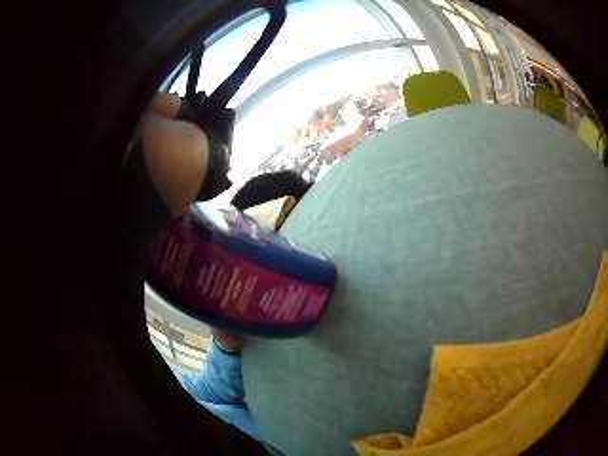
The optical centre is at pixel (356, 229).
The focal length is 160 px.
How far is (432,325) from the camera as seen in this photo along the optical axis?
3.35 inches

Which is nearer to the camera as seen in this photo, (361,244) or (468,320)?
(468,320)

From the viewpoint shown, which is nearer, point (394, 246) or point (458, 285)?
point (458, 285)

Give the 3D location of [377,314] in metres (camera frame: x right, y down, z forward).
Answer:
(0.016, 0.067, 0.112)

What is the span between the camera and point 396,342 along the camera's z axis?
0.299ft

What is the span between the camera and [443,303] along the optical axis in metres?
0.09

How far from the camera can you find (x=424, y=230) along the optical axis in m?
0.13

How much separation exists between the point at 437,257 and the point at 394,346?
0.246 feet

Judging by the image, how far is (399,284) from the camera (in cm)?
11.5

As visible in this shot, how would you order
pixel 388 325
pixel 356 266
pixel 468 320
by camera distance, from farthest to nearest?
1. pixel 356 266
2. pixel 388 325
3. pixel 468 320

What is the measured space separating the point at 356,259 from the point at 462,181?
134 millimetres

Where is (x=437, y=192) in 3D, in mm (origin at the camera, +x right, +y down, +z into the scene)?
(81, -37, 138)

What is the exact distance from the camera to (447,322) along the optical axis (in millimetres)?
81

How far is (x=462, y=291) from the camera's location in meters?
0.09

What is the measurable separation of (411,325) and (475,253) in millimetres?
71

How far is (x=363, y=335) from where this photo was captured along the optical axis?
0.11 m

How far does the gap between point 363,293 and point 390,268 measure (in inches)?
1.24

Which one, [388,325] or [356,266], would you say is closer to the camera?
[388,325]

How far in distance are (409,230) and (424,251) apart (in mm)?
26

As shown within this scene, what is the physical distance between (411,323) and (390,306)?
0.02 metres

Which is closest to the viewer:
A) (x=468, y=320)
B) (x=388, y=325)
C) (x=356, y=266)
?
(x=468, y=320)

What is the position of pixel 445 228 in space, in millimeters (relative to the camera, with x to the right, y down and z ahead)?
(74, -1, 116)

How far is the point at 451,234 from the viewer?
0.11m
